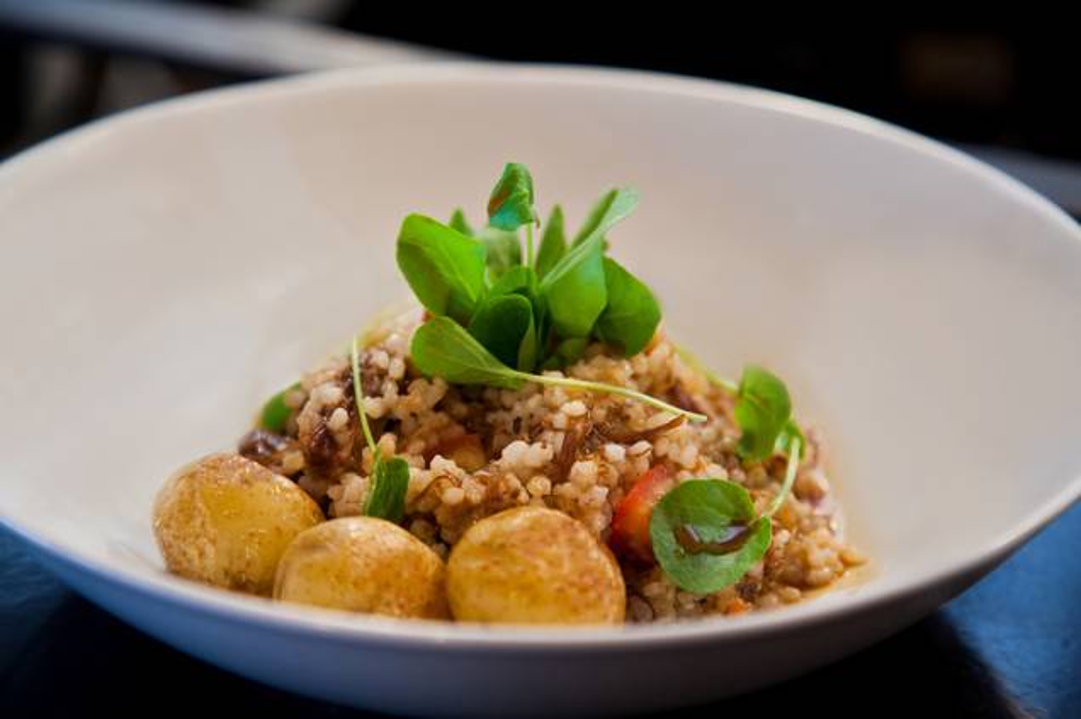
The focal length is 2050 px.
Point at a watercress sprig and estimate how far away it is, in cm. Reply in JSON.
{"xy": [493, 373], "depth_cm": 38.2}
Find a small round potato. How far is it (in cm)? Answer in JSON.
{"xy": [534, 571], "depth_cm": 33.0}
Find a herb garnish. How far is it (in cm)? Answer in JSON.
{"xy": [524, 293], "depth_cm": 39.2}
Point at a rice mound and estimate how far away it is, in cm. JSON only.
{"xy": [551, 459], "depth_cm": 37.1}
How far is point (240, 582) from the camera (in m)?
0.35
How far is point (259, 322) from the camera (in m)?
0.46
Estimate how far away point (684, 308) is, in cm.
47.8
